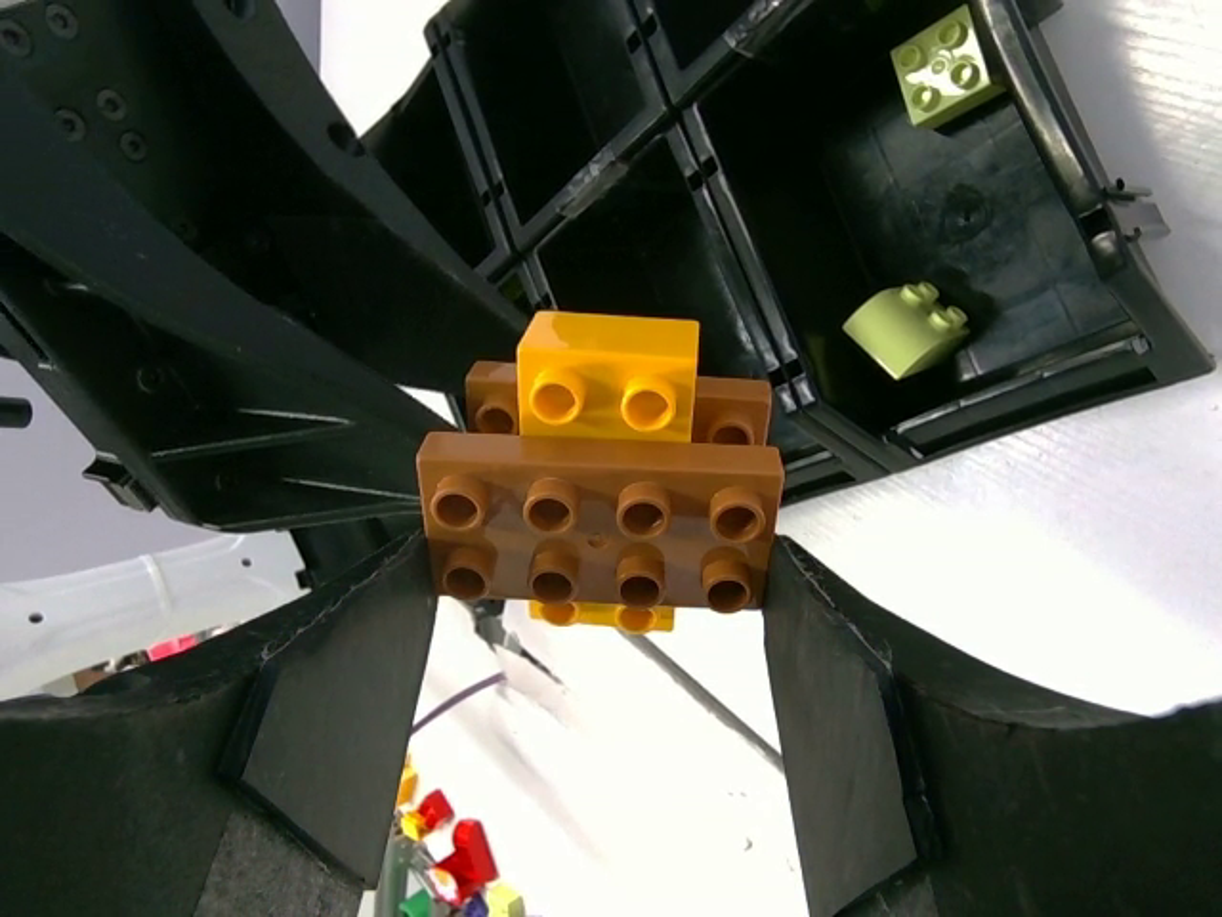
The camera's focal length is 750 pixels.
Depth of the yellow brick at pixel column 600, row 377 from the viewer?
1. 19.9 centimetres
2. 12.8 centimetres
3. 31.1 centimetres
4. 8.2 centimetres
2
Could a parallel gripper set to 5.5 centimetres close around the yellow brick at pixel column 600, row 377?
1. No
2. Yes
2
